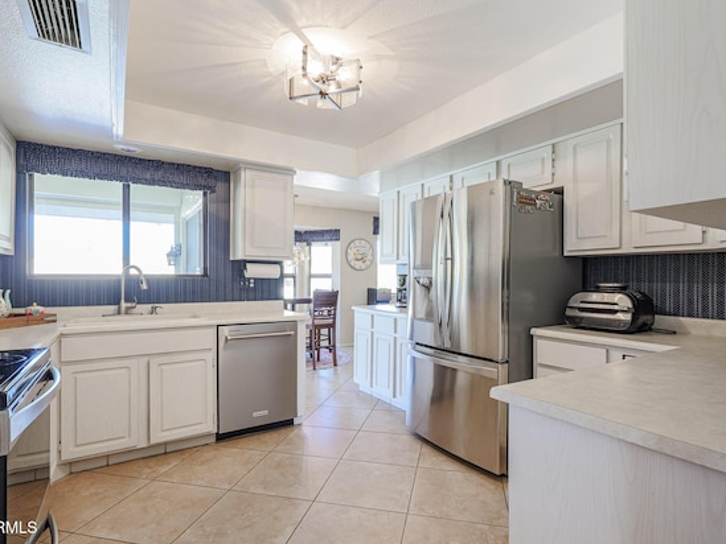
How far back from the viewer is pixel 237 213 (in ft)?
10.8

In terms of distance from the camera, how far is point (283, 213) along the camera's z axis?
11.1 ft

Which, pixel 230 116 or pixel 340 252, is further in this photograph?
pixel 340 252

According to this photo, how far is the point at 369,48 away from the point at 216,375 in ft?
7.54

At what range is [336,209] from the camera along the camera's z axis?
256 inches

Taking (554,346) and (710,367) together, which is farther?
(554,346)

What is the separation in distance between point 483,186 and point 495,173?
0.71 metres

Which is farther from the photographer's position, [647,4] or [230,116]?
[230,116]

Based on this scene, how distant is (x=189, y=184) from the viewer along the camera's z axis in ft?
10.6

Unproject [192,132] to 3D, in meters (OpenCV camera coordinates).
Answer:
(-1.26, -1.03, 2.90)

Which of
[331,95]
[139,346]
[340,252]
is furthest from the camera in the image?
[340,252]

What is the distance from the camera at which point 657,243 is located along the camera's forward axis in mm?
2161

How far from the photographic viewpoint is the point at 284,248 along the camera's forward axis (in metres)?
3.39

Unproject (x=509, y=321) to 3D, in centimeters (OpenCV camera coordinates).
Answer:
(87, 29, 230)

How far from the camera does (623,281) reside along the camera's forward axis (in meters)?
2.56

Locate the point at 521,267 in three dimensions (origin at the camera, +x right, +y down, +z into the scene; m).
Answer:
(0.96, -0.03, 2.37)

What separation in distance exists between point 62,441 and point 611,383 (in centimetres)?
277

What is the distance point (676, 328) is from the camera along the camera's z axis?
7.51 feet

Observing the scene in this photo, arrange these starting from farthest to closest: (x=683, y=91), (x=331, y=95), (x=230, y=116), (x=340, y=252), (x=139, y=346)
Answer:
(x=340, y=252), (x=230, y=116), (x=139, y=346), (x=331, y=95), (x=683, y=91)

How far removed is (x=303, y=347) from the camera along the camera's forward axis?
3140 millimetres

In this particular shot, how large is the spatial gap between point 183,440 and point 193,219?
70.3 inches

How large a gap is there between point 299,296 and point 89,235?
407 cm

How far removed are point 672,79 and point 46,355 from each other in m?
2.27
